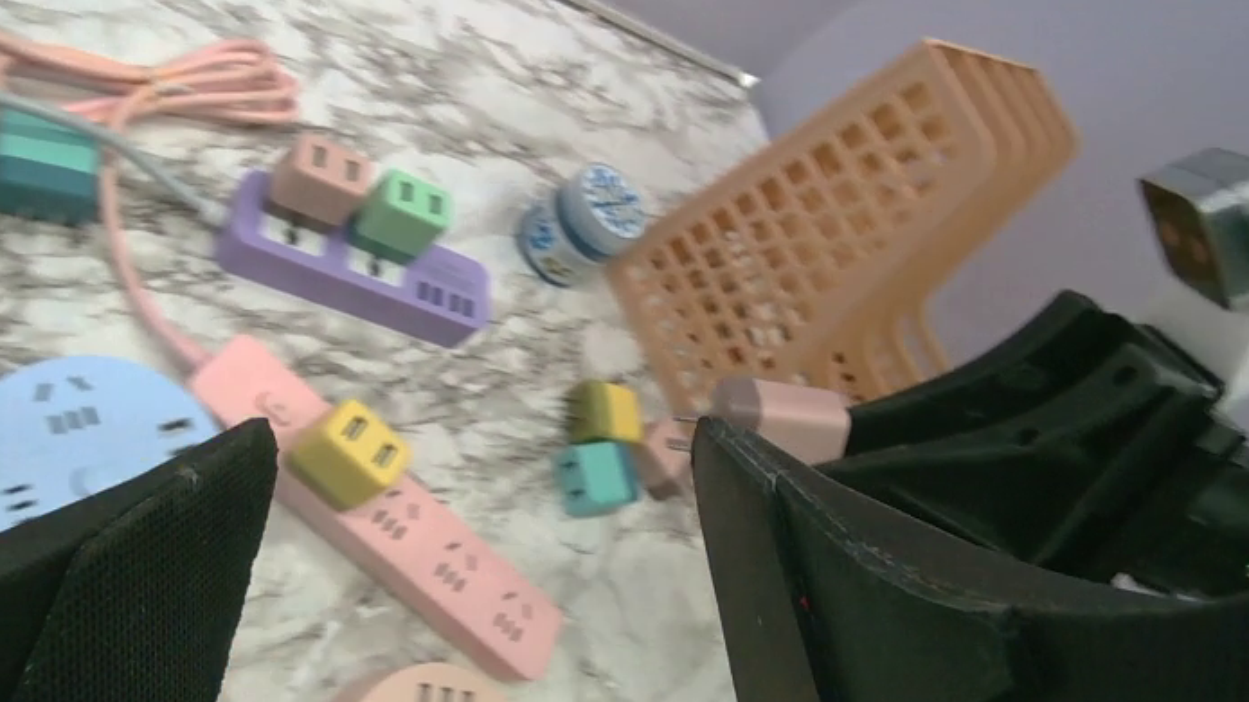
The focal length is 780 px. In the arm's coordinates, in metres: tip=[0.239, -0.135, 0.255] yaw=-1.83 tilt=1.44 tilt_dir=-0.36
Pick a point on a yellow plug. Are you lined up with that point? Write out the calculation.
Yellow plug: pixel (348, 458)
Where the gripper would land if lowered straight down: (134, 628)
Offset right in the image ~ 0.054 m
Offset up in the image ~ 0.065 m
Image right, in the arm's axes = (cos(yaw), sin(yaw)) = (cos(-1.83), sin(-1.83)) = (-0.256, -0.967)
Image up, in the arm's axes = (-sin(yaw), cos(yaw)) = (0.967, -0.256)
Move = offset right * image right + offset up * image up = 0.054 * (-0.256, -0.967) + 0.065 * (0.967, -0.256) = (0.049, -0.069) m
New position = tip + move = (0.239, -0.135) + (0.049, -0.069) = (0.288, -0.204) m
Length of the move = sqrt(0.049**2 + (-0.069)**2) = 0.085 m
Lined up (within 0.02 m)? 0.085 >= 0.02, so no
